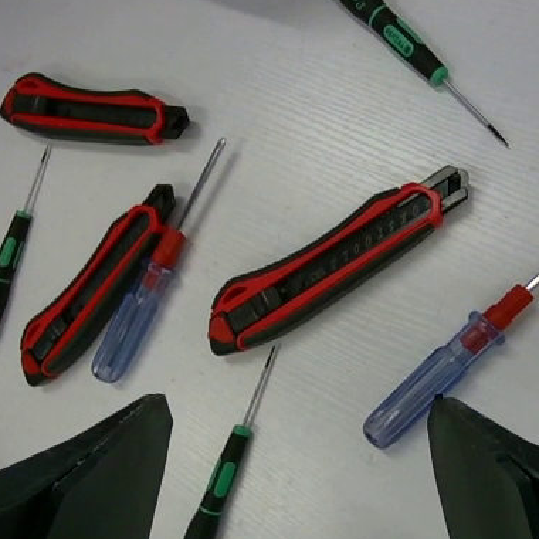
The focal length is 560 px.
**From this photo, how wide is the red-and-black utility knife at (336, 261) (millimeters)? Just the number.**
32

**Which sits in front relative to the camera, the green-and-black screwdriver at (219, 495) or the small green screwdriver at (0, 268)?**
green-and-black screwdriver

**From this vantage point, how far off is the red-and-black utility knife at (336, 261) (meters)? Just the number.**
0.287

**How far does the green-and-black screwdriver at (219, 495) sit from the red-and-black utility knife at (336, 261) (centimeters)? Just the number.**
14.2

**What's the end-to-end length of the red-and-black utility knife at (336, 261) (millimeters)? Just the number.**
156

